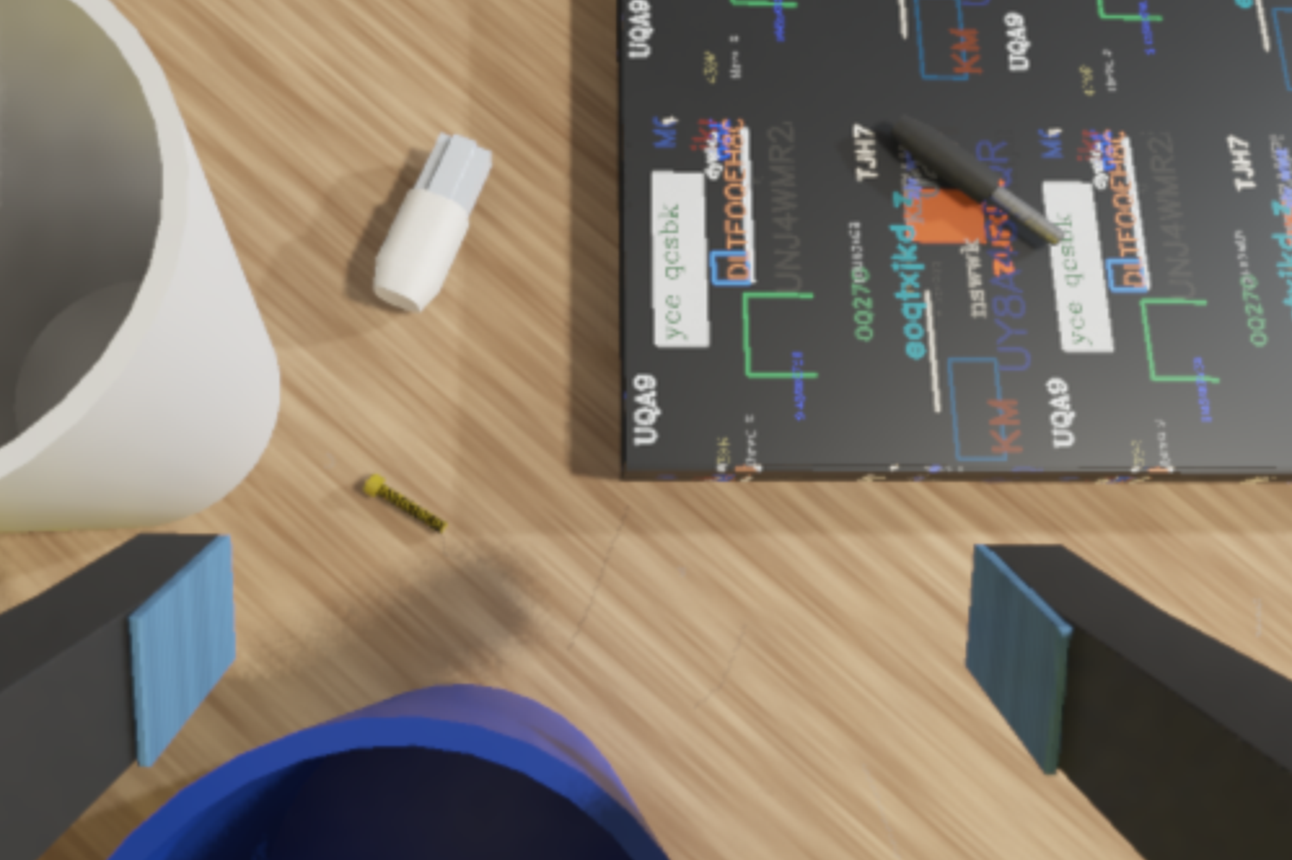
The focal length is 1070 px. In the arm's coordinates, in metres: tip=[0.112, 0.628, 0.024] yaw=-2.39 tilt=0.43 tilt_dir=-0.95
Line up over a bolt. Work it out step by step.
Bolt: pixel (402, 503)
Where the gripper would land: (575, 618)
Error right in the picture ≈ -0.036 m
Error up in the picture ≈ 0.023 m
Picture right, in the arm's axes = (cos(yaw), sin(yaw)) = (cos(-2.39), sin(-2.39)) = (-0.731, -0.683)
Picture up, in the arm's axes = (-sin(yaw), cos(yaw)) = (0.683, -0.731)
Move = error right · picture right + error up · picture up = -0.036 · (-0.731, -0.683) + 0.023 · (0.683, -0.731) = (0.042, 0.008) m
Goal = tip + move = (0.112, 0.628) + (0.042, 0.008) = (0.154, 0.636) m
Length of the move = √(0.042² + 0.008²) = 0.043 m
Lined up already (within 0.02 m)? 0.043 ≥ 0.02, so no
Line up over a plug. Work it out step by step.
Plug: pixel (431, 224)
Where the gripper would land: (575, 618)
Error right in the picture ≈ -0.032 m
Error up in the picture ≈ 0.080 m
Picture right, in the arm's axes = (cos(yaw), sin(yaw)) = (cos(-2.39), sin(-2.39)) = (-0.731, -0.683)
Picture up, in the arm's axes = (-sin(yaw), cos(yaw)) = (0.683, -0.731)
Move = error right · picture right + error up · picture up = -0.032 · (-0.731, -0.683) + 0.080 · (0.683, -0.731) = (0.078, -0.037) m
Goal = tip + move = (0.112, 0.628) + (0.078, -0.037) = (0.190, 0.591) m
Length of the move = √(0.078² + (-0.037)²) = 0.086 m
Lined up already (within 0.02 m)? 0.086 ≥ 0.02, so no
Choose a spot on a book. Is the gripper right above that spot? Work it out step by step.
Book: pixel (1106, 104)
Where the gripper would land: (575, 618)
Error right in the picture ≈ 0.116 m
Error up in the picture ≈ 0.114 m
Picture right, in the arm's axes = (cos(yaw), sin(yaw)) = (cos(-2.39), sin(-2.39)) = (-0.731, -0.683)
Picture up, in the arm's axes = (-sin(yaw), cos(yaw)) = (0.683, -0.731)
Move = error right · picture right + error up · picture up = 0.116 · (-0.731, -0.683) + 0.114 · (0.683, -0.731) = (-0.007, -0.163) m
Goal = tip + move = (0.112, 0.628) + (-0.007, -0.163) = (0.105, 0.465) m
Length of the move = √((-0.007)² + (-0.163)²) = 0.163 m
Lined up (within 0.02 m)? 0.163 ≥ 0.02, so no
